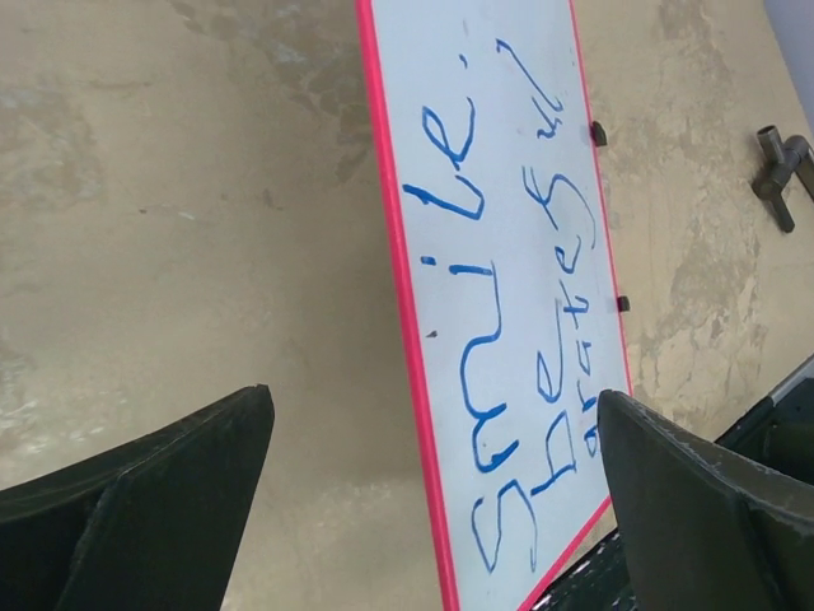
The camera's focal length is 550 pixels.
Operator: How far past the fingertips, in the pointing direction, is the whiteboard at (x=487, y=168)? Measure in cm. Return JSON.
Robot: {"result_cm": 17.0}
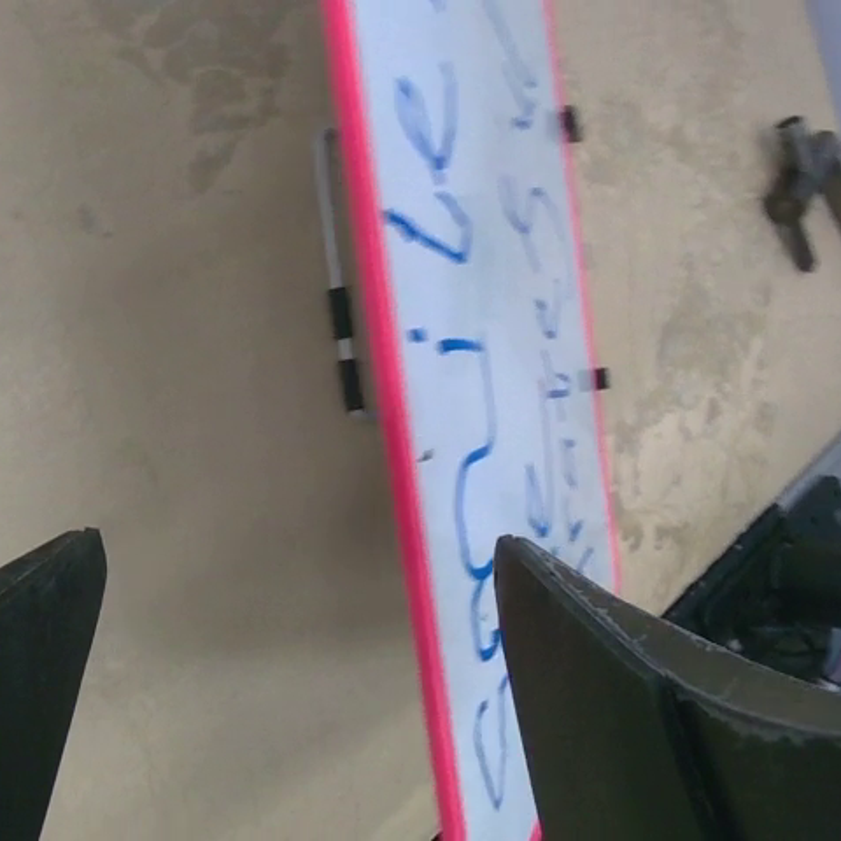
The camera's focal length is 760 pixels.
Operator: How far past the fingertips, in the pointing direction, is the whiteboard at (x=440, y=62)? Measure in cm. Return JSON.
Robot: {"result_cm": 16.2}
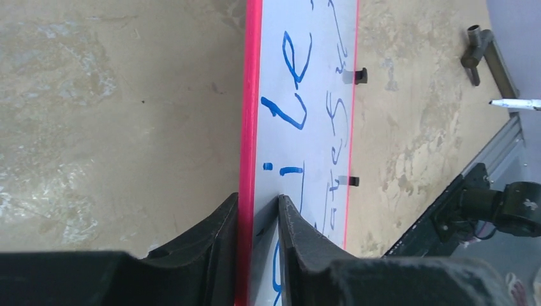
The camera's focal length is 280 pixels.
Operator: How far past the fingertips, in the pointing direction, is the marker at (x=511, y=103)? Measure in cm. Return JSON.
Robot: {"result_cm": 12.7}
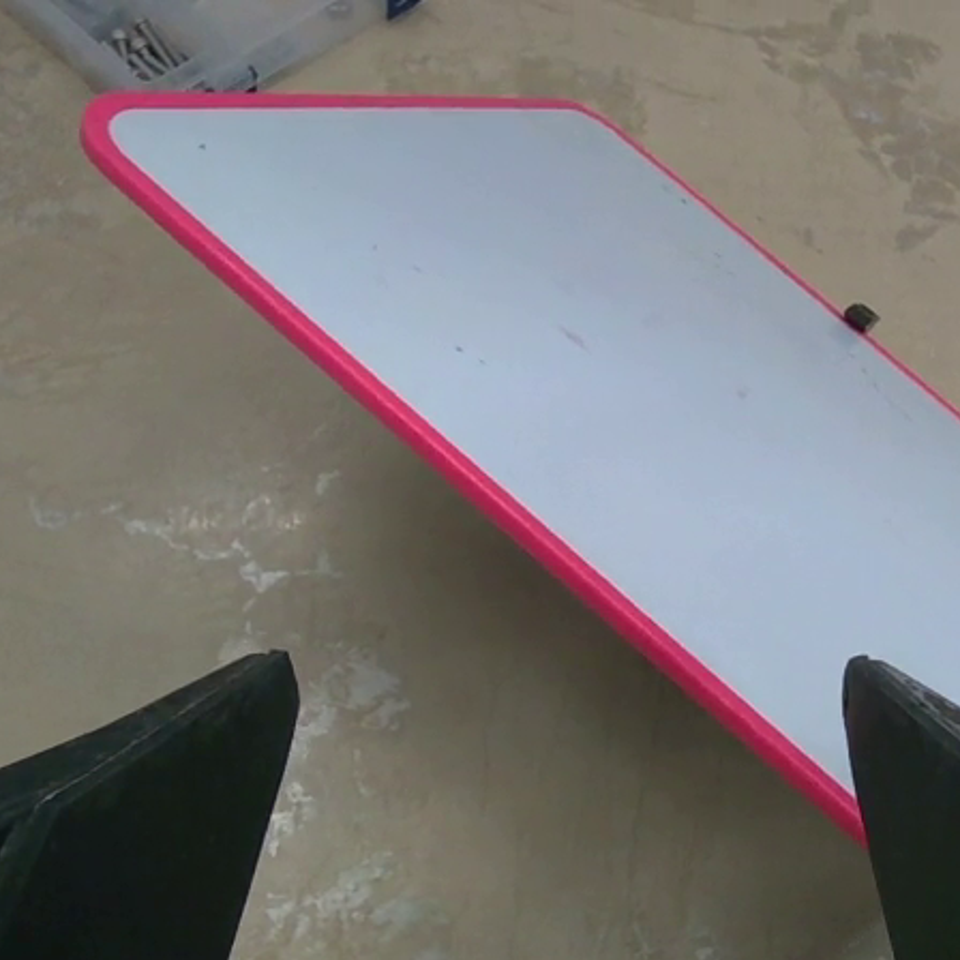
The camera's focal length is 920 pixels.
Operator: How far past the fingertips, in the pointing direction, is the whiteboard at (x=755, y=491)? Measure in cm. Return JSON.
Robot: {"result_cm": 10.8}
